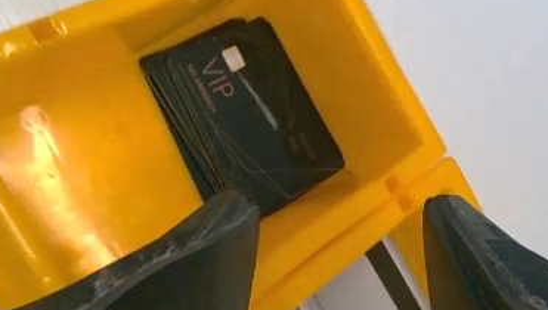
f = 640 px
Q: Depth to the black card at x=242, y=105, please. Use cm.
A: approx. 31.2 centimetres
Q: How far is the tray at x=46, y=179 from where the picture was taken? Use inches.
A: approx. 11.2 inches
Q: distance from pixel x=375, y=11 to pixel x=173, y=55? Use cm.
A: approx. 13.1 centimetres
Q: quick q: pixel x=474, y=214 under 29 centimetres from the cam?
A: yes
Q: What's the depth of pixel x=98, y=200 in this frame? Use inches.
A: approx. 11.4 inches
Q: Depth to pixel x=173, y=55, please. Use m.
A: approx. 0.305 metres
